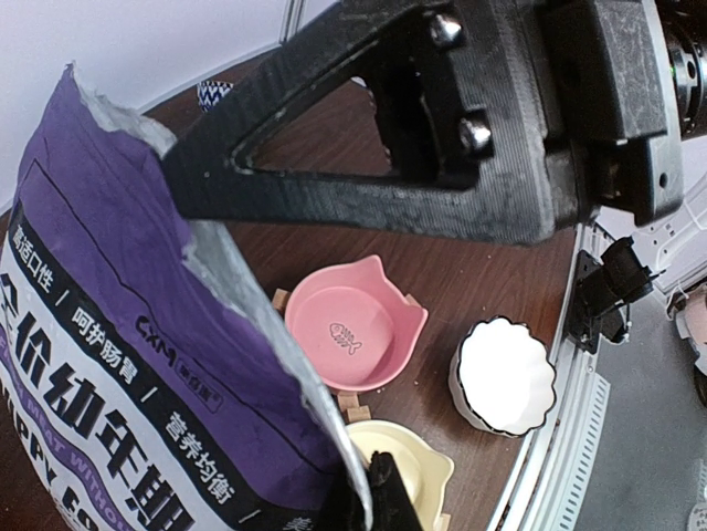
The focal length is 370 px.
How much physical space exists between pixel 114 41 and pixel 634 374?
0.95 m

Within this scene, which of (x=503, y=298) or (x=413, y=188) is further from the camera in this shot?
(x=503, y=298)

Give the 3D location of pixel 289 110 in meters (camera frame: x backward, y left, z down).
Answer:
(-0.066, 0.014, -0.032)

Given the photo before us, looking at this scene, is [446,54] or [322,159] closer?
[446,54]

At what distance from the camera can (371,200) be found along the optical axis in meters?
0.07

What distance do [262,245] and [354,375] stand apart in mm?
186

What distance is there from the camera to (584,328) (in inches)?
19.47

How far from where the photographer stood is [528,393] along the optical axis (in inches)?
15.47

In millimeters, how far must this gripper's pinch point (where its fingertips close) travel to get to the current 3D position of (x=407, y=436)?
240

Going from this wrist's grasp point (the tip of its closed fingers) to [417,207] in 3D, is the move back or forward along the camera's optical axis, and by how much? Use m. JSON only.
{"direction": "back", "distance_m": 0.025}

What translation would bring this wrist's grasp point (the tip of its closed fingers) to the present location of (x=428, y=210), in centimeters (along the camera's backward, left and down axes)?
(2.5, -1.1, -6.5)

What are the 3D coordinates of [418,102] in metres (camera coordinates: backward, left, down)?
(-0.101, -0.016, -0.052)

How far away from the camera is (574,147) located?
2.54 inches

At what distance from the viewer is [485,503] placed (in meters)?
0.34

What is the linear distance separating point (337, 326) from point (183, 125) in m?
0.39

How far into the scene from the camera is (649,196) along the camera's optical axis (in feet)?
0.18

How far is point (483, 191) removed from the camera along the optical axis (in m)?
0.07

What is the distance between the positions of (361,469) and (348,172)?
48.6 centimetres

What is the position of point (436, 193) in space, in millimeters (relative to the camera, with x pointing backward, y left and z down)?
(-67, -14, -16)

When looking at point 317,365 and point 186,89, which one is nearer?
point 317,365

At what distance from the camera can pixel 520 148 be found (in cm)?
6.1

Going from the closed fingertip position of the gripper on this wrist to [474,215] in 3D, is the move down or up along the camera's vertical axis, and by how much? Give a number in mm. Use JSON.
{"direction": "up", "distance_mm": 65}

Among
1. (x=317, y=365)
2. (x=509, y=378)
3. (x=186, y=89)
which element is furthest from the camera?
(x=186, y=89)

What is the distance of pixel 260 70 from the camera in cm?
6.1

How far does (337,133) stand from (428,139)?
49.5 centimetres

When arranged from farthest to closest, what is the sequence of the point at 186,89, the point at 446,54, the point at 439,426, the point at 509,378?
1. the point at 186,89
2. the point at 509,378
3. the point at 439,426
4. the point at 446,54

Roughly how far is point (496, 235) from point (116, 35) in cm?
57.5
